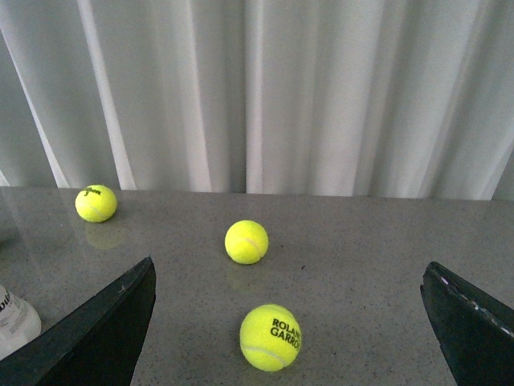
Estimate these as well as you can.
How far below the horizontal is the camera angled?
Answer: 29°.
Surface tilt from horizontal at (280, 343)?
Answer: 53°.
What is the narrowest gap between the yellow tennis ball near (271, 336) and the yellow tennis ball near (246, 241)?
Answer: 12.7 cm.
